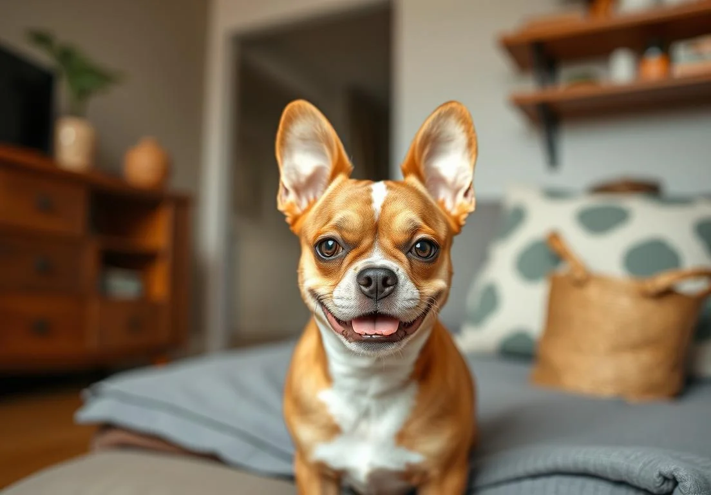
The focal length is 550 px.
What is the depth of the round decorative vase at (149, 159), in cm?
255.5
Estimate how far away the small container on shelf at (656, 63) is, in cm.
188.1
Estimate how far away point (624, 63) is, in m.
1.95
